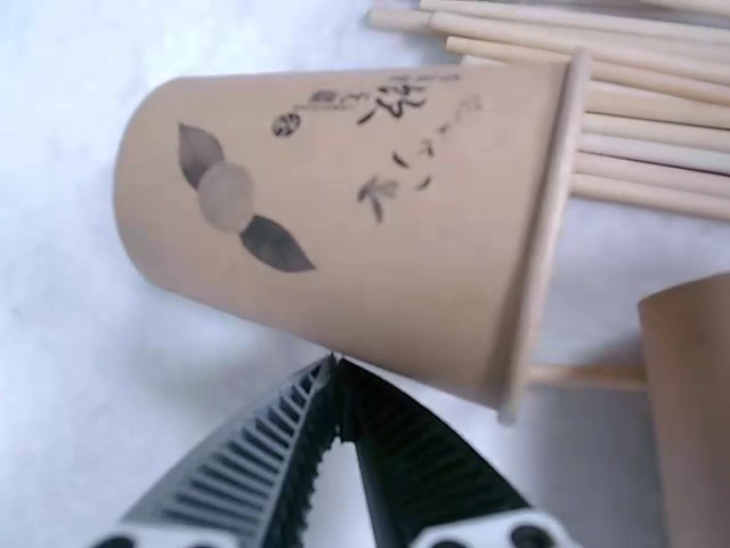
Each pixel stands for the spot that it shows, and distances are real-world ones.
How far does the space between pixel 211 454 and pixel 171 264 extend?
0.041 metres

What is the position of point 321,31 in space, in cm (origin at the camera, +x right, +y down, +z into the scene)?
(-0.9, -6.5, 14.4)

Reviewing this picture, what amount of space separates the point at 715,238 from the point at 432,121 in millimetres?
92

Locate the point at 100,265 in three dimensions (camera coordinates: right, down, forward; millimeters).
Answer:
(-69, -1, 144)

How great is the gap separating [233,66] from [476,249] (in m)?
0.100

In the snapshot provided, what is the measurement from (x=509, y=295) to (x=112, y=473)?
11.7 centimetres

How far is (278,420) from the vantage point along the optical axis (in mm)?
109

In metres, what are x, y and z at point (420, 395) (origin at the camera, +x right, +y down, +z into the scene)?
(0.017, 0.033, 0.134)

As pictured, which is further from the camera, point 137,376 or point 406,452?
point 137,376

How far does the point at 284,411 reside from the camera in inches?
4.48

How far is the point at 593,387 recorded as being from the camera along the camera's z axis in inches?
5.15

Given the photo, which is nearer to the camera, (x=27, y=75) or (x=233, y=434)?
(x=233, y=434)

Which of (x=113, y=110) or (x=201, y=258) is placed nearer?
(x=201, y=258)

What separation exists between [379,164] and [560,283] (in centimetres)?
7.2

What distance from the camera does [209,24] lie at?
147mm

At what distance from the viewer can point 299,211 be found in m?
0.092

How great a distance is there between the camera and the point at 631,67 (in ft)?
0.444

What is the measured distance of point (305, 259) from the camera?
0.093 meters

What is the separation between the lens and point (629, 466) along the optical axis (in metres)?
0.128

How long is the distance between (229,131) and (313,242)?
2.9cm

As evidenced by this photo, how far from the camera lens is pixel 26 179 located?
14.8cm
